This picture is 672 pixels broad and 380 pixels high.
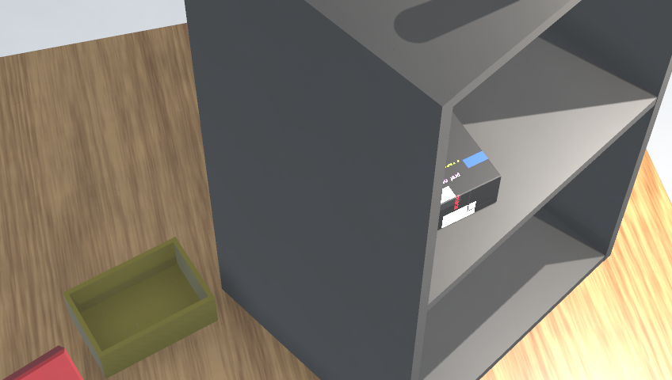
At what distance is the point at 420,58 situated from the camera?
80.4cm

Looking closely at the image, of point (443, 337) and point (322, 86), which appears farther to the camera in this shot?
point (443, 337)

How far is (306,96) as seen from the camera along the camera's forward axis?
90.8 centimetres

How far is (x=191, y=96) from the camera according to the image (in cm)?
142.8

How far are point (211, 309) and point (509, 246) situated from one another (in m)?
0.294

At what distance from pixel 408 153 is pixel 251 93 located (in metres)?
0.166

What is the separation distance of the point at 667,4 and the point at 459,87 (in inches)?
12.01

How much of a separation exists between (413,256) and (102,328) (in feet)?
1.442

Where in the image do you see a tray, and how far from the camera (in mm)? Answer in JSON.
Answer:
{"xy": [141, 306], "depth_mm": 1285}

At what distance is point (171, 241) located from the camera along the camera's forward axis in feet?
4.196

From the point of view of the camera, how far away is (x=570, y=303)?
50.91 inches

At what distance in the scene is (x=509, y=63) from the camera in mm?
1122

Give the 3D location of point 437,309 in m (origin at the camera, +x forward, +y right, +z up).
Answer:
(1.277, 0.095, -0.113)

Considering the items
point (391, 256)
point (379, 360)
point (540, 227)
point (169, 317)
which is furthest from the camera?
point (540, 227)

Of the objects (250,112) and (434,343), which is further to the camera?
(434,343)

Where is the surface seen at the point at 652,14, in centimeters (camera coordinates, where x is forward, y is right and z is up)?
(104.6, 24.3, 13.5)

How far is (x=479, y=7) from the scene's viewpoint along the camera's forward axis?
82.6 cm

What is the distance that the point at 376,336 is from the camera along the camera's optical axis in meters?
1.078
